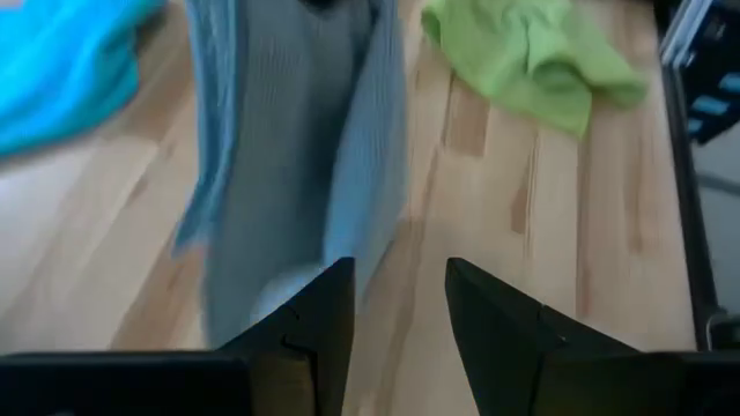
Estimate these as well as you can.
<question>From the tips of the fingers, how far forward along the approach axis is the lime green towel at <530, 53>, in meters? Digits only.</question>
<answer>0.308</answer>
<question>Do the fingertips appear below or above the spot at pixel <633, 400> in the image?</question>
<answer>above</answer>
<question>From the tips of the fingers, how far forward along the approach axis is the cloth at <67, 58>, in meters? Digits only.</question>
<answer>0.225</answer>
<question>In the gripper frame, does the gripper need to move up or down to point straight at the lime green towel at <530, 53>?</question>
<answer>up</answer>
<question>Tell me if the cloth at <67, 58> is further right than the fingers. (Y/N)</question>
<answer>N</answer>
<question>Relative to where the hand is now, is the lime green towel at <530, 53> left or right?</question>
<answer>right</answer>
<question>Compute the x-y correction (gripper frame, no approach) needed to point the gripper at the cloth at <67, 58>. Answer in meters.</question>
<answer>0.257 to the left; 0.070 up</answer>
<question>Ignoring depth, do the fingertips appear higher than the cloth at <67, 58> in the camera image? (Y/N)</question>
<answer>N</answer>
